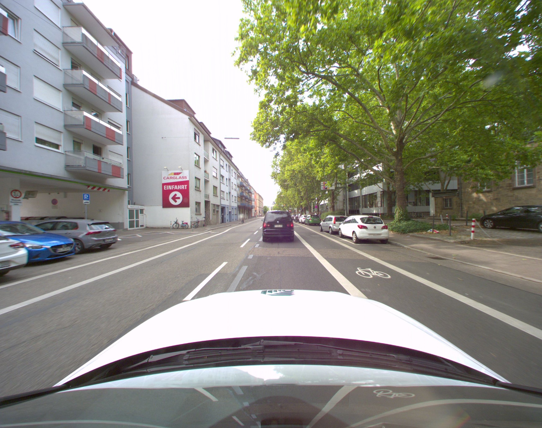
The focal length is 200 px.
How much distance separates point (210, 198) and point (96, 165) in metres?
14.9

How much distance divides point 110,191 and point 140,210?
3.47 metres

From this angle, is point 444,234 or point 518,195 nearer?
point 444,234

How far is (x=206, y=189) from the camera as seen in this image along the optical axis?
2903 cm

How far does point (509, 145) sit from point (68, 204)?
36978 mm

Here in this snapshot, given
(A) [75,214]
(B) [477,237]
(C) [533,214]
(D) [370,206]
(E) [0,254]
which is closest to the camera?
(E) [0,254]

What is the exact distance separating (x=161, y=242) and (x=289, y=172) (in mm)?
20644

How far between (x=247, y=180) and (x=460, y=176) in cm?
5629

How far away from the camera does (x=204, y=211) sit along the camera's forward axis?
26.4 metres

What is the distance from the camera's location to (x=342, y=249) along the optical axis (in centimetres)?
871

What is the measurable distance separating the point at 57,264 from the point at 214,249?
516 centimetres

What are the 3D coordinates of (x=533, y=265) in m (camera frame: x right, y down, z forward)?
(7.24, 1.47, 5.67)

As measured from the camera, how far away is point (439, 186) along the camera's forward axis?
128 feet

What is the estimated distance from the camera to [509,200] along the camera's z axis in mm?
20506

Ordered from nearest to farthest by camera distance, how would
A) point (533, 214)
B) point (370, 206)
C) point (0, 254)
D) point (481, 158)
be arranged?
point (0, 254) < point (533, 214) < point (481, 158) < point (370, 206)

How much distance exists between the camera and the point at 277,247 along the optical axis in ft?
30.5

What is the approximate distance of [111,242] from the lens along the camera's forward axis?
32.0ft

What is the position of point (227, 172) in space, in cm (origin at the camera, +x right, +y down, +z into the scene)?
(-927, -773, 3961)

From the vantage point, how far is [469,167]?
66.5 ft

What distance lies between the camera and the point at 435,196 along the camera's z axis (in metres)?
29.8

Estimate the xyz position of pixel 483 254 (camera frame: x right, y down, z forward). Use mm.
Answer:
(7403, 1461, 7179)

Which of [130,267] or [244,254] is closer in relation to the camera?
[130,267]

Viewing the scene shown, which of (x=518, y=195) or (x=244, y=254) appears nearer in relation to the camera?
(x=244, y=254)
